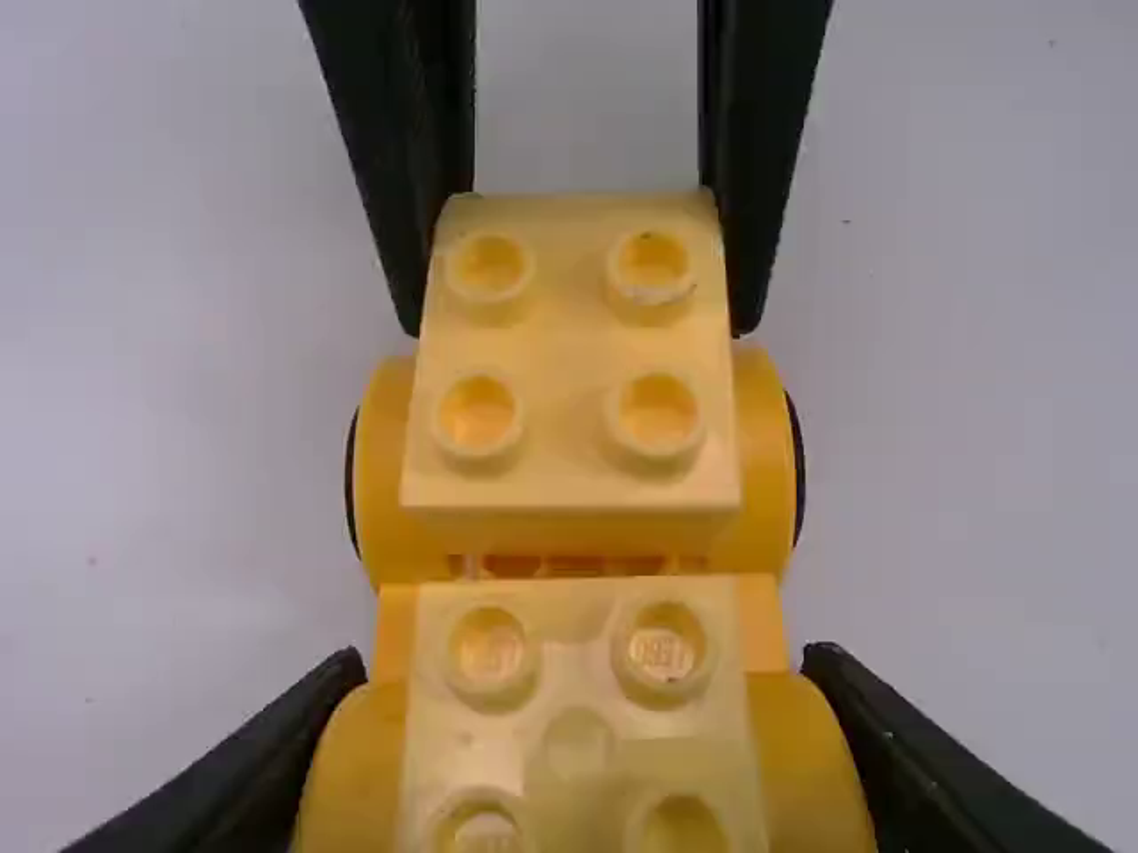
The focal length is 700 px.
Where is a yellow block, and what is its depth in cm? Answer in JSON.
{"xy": [571, 425], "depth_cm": 6.6}
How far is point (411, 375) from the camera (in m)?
0.089
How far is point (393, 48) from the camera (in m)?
0.067
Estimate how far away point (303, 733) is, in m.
0.069
